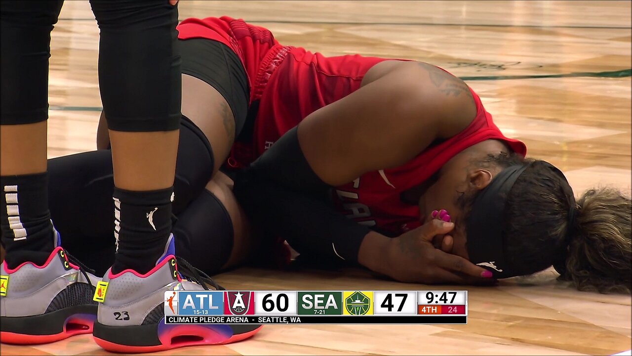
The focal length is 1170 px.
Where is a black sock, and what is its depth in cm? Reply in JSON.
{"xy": [141, 228], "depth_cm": 173.3}
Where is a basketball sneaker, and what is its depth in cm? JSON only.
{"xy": [146, 310], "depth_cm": 177.2}
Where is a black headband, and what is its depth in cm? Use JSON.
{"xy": [494, 219], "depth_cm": 204.3}
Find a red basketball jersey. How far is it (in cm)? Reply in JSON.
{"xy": [315, 90], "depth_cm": 236.5}
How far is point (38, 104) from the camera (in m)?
1.800
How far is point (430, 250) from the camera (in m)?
2.095
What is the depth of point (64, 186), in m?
2.098
